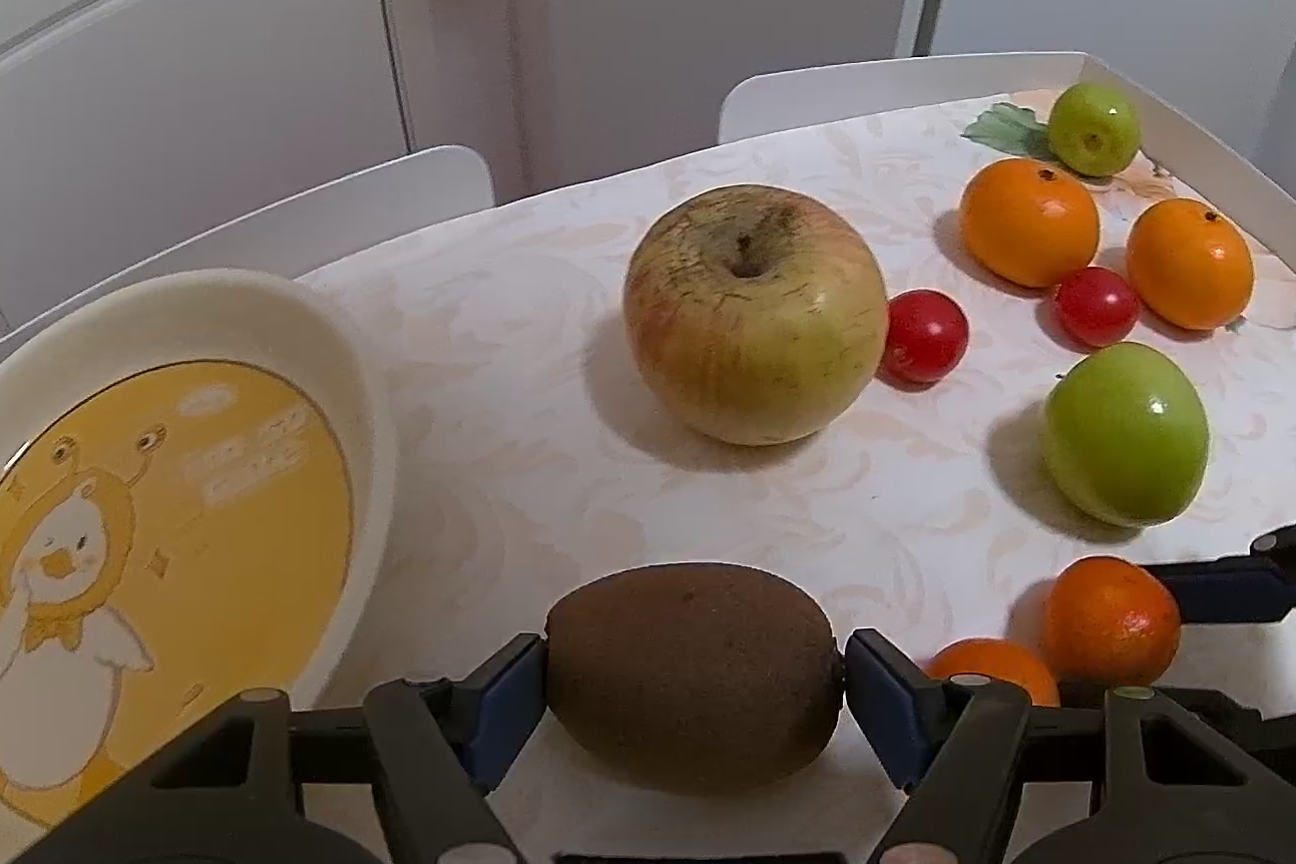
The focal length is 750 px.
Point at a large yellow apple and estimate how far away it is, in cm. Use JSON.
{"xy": [756, 301], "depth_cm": 17.7}
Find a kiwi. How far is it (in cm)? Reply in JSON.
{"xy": [700, 677], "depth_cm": 13.4}
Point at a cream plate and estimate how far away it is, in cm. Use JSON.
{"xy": [148, 523], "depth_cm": 18.4}
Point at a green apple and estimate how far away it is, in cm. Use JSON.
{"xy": [1123, 423], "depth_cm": 18.0}
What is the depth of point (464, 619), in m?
0.184
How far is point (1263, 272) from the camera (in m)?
0.310
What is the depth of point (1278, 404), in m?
0.251
